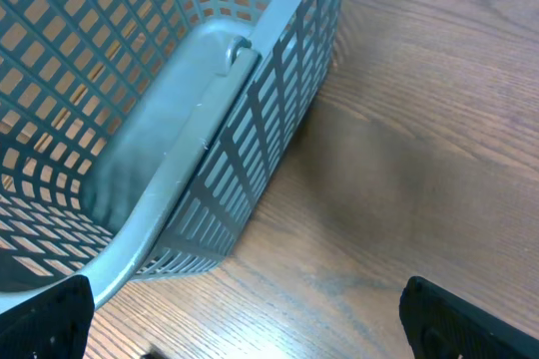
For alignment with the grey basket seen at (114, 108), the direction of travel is left.
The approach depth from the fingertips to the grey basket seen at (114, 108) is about 368 millimetres.
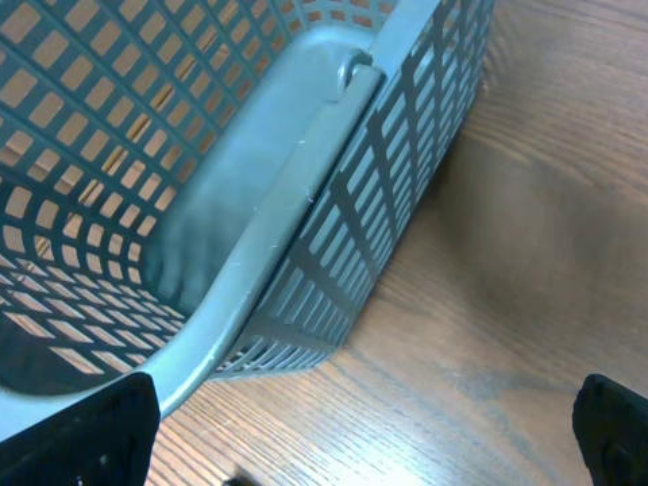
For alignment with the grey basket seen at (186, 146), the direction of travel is left.
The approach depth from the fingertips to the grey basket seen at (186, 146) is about 369 millimetres.
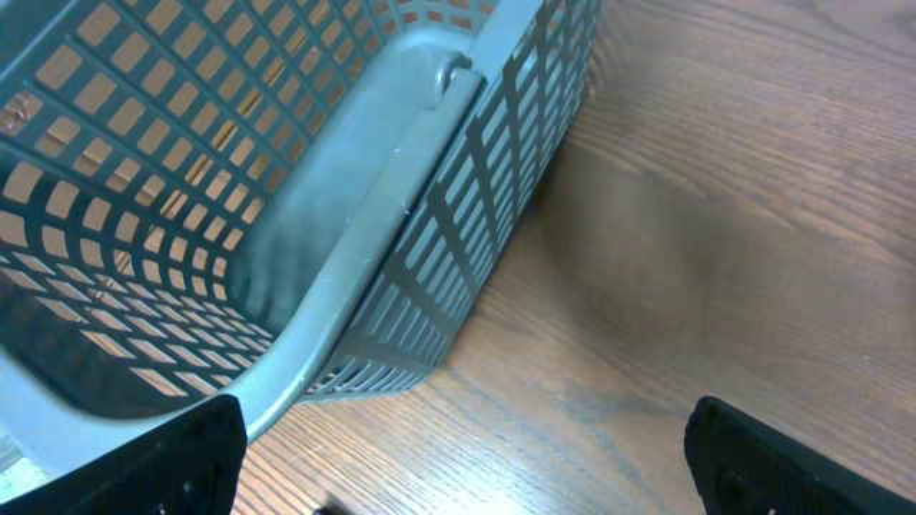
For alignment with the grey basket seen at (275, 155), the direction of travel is left.
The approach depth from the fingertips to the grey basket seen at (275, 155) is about 370 millimetres.
